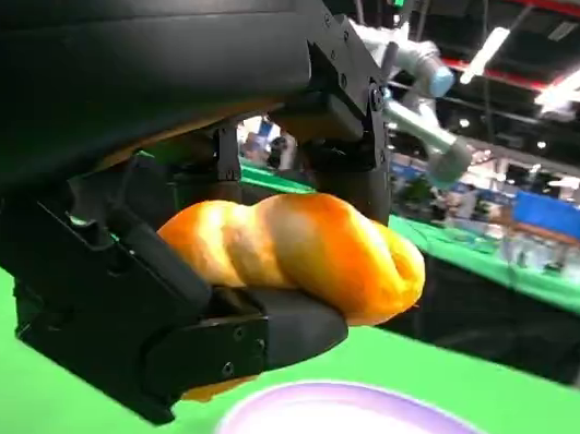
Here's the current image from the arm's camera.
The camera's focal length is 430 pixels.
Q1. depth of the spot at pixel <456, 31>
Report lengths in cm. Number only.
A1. 469.8

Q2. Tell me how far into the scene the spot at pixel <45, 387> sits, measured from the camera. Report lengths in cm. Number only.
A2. 25.8

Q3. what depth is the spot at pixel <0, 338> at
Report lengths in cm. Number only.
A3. 29.8

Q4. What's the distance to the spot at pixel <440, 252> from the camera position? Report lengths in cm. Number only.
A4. 85.9

